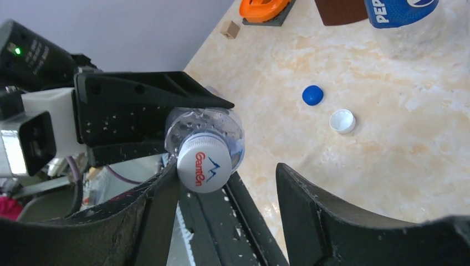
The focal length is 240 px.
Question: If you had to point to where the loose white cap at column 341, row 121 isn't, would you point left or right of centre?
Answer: left

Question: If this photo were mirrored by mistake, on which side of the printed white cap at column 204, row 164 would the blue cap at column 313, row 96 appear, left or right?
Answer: left

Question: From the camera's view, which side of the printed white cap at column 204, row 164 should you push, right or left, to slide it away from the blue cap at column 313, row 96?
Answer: right

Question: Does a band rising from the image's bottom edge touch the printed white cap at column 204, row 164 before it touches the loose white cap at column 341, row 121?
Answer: yes

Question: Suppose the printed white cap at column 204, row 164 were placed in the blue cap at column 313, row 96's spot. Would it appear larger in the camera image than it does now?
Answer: no

